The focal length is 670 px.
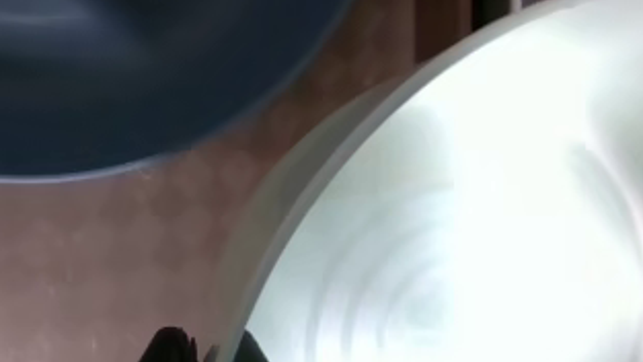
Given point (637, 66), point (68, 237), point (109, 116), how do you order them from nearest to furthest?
point (637, 66)
point (109, 116)
point (68, 237)

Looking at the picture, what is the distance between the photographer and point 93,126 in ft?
0.586

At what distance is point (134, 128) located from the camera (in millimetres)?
179

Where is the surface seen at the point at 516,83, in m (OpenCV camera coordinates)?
(0.030, -0.016, 0.114)

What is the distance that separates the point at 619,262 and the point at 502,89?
0.046m

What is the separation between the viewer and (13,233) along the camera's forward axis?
20.2 cm

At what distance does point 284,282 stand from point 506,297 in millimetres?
44

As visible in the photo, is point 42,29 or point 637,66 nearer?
point 637,66

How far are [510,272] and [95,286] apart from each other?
0.141 metres

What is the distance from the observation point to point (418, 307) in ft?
0.417

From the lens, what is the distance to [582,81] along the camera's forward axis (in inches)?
4.47

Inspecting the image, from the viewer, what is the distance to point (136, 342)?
0.230 metres

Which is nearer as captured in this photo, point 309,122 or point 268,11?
point 268,11

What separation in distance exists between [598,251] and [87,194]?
14.9 cm

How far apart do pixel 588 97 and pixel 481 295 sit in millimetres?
40

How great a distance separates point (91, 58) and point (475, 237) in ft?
0.417

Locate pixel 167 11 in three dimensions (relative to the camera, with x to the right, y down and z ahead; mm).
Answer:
(-49, -54, 204)

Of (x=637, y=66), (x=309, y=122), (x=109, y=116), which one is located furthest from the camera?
(x=309, y=122)

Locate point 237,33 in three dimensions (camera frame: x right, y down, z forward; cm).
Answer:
(-2.6, -4.4, 19.8)

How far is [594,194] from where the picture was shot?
0.435 ft

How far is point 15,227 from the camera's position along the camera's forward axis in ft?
0.663

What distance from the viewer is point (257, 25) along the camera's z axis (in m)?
0.198
